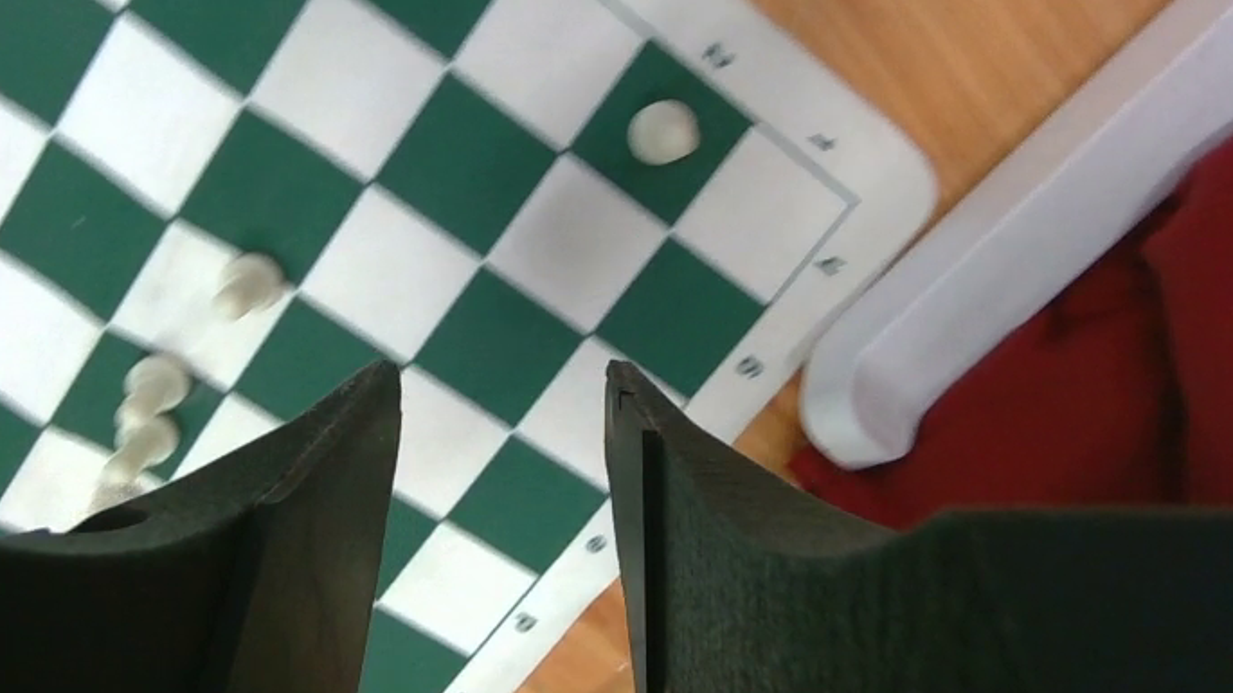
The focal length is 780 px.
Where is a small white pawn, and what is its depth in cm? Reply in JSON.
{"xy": [663, 128], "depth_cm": 20.2}
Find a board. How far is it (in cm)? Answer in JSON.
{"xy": [306, 56], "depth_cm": 19.5}
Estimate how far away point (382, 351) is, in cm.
22.0
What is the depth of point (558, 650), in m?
0.255
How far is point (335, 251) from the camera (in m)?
0.211
